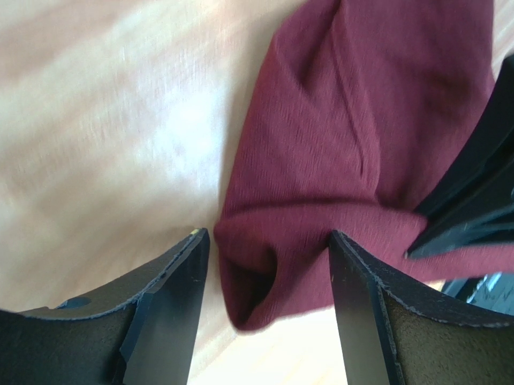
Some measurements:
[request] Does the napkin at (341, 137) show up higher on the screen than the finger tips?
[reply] Yes.
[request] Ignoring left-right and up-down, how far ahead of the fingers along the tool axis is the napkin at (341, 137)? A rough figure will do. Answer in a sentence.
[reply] The approach depth from the fingertips to the napkin at (341, 137) is about 5 cm.
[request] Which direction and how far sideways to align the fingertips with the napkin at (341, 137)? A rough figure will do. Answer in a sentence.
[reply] The side offset from the fingertips to the napkin at (341, 137) works out to 4 cm to the right.
